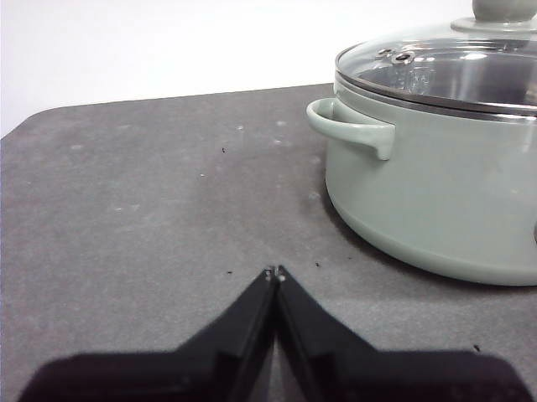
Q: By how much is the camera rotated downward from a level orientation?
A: Approx. 32 deg.
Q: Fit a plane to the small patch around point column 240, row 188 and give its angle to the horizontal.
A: Approx. 0 deg.
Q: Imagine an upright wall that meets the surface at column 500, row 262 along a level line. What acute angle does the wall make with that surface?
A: Approx. 3 deg.
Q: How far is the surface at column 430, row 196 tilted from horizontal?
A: Approx. 88 deg.
